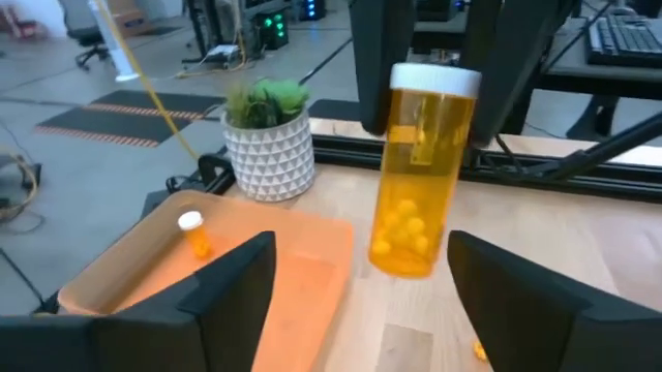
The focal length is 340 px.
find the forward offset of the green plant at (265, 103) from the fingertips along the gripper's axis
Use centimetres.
36.8 centimetres along the approach axis.
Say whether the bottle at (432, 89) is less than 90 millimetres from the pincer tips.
yes
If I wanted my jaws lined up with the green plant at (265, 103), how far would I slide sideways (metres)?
That's 0.104 metres left.
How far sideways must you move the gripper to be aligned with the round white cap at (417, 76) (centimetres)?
My estimate is 1.2 centimetres right.
